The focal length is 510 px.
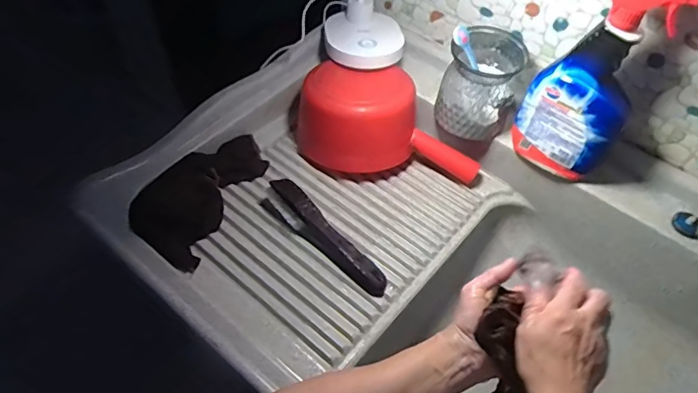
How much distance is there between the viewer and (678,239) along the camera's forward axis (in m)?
0.651

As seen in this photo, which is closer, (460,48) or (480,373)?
(480,373)

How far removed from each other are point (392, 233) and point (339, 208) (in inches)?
3.21

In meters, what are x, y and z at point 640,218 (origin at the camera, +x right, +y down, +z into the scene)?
(0.384, 0.030, 0.667)

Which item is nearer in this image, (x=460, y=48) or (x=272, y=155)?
(x=460, y=48)

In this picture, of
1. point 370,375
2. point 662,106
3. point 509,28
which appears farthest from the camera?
point 509,28

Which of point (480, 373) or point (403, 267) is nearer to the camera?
point (480, 373)

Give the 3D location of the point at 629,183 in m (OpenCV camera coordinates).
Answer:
(0.385, -0.018, 0.696)

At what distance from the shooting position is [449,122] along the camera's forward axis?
725mm

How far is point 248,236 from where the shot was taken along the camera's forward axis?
66.5 centimetres

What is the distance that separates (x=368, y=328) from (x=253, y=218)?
21.3 cm

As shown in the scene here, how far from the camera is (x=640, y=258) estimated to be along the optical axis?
0.701m

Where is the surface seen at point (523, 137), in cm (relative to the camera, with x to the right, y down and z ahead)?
(24.2, -8.2, 70.4)

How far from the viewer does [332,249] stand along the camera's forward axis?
64.2cm

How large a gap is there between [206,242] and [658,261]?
60.3 centimetres

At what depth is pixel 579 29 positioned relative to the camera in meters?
0.659

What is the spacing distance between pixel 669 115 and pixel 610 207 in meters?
0.136

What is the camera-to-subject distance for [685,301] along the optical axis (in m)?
0.683

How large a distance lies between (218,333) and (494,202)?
44.1cm

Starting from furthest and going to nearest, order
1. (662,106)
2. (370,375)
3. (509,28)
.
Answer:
(509,28) > (662,106) > (370,375)

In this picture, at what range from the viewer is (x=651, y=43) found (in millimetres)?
612

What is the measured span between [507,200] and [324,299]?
0.333m

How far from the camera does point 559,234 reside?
77.1 cm
